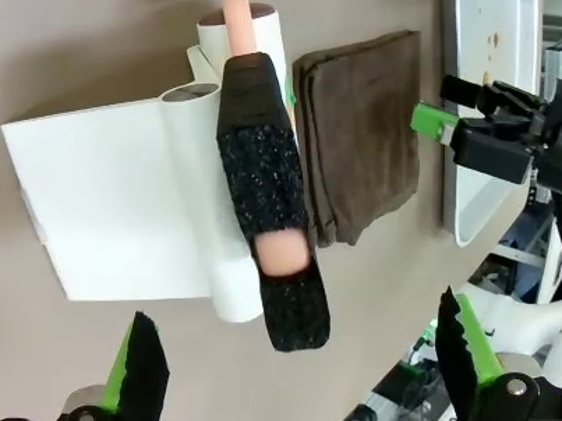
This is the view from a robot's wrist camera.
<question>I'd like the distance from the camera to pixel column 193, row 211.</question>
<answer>About 20.6cm</answer>
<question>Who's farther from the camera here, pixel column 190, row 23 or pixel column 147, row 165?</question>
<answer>Pixel column 190, row 23</answer>
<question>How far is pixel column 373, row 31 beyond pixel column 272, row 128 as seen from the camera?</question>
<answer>About 27.8cm</answer>
